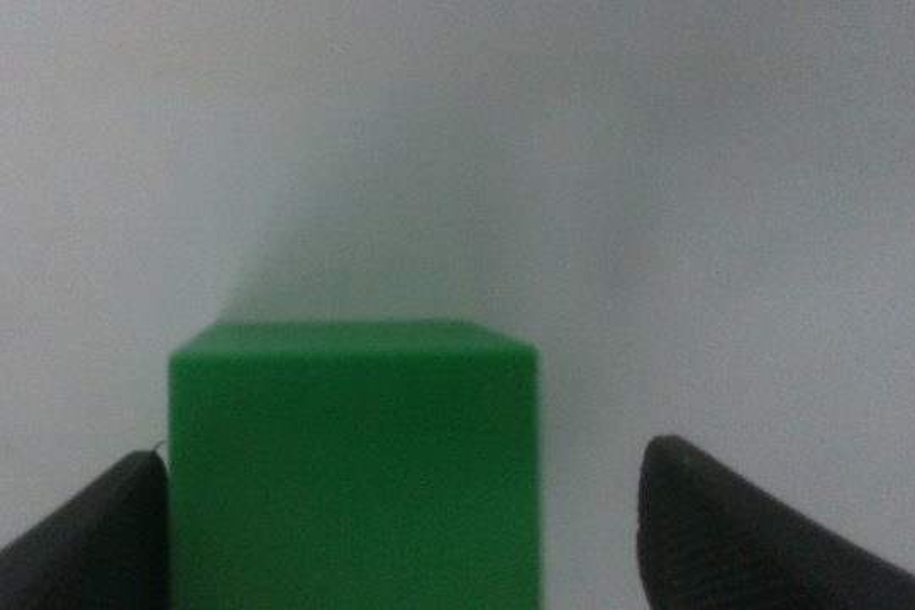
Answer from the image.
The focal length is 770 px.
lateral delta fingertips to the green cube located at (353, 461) left 0.8 centimeters
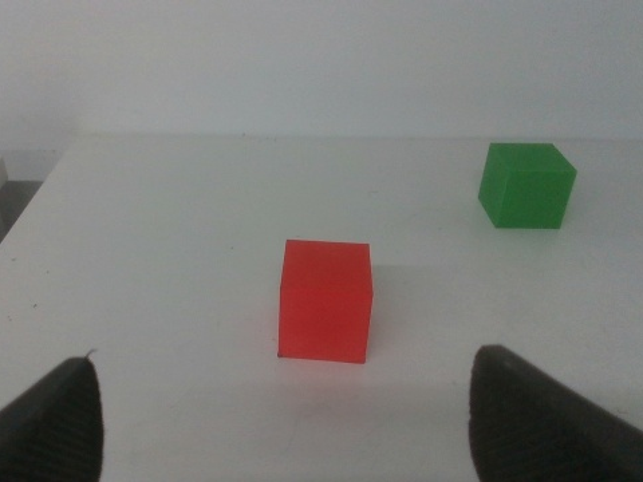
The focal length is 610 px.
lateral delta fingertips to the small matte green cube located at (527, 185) right 19.5 centimeters
